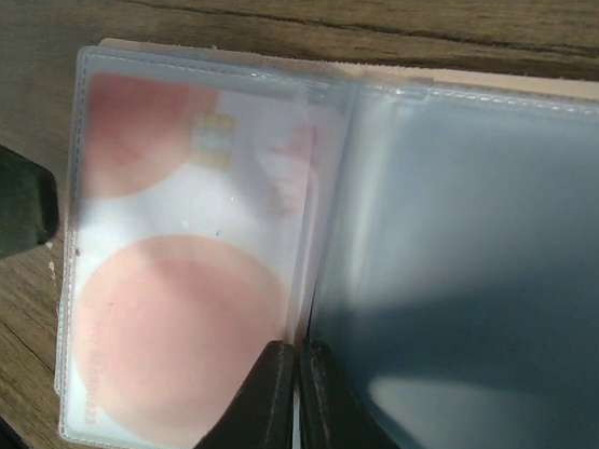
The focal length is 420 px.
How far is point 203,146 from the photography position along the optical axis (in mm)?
92

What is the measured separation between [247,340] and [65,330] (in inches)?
1.99

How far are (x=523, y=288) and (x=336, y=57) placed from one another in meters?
0.060

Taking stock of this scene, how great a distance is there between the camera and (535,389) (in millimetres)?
75

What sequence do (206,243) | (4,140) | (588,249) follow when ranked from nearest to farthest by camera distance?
(588,249)
(206,243)
(4,140)

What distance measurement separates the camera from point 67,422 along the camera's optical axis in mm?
112

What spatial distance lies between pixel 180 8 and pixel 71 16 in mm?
53

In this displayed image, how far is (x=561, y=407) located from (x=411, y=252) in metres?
0.036

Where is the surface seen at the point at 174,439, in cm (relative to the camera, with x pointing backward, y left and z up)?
(-10.6, 3.1, -5.4)

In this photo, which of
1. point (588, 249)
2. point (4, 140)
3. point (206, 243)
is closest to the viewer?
point (588, 249)

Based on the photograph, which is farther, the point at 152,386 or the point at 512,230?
the point at 152,386

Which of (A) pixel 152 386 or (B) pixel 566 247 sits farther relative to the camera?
(A) pixel 152 386

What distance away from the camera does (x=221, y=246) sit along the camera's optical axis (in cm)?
9.5

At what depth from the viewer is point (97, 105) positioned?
97 millimetres

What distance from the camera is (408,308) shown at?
3.29 inches

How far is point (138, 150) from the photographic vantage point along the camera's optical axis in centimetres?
9.6

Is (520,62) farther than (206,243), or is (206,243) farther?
(206,243)

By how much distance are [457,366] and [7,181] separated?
0.095 meters

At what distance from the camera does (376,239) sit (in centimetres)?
8.5

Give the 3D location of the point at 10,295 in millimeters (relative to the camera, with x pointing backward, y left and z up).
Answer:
(-176, 123, -30)

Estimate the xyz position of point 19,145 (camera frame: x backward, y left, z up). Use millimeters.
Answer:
(-163, 111, 32)

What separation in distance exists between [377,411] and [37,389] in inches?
5.94

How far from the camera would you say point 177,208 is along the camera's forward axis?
0.096 meters
